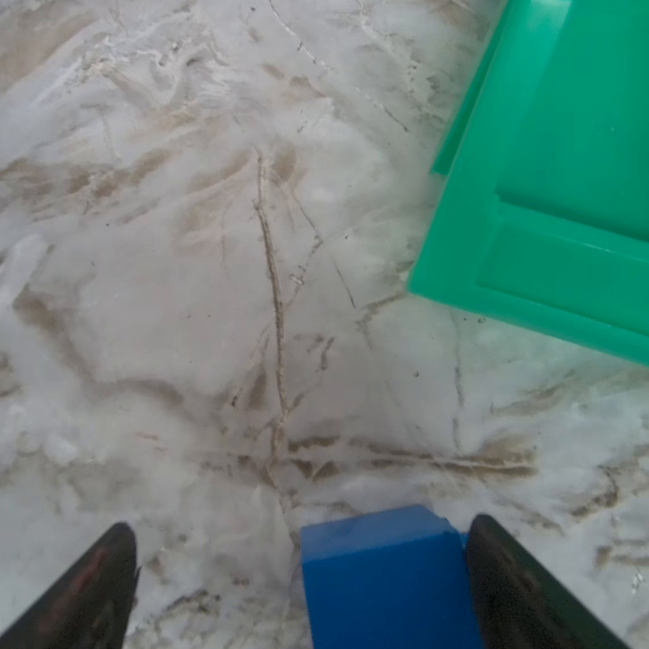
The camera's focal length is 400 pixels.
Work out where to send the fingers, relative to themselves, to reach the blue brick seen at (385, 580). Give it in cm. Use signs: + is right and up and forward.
[+1.9, -0.1, -0.8]
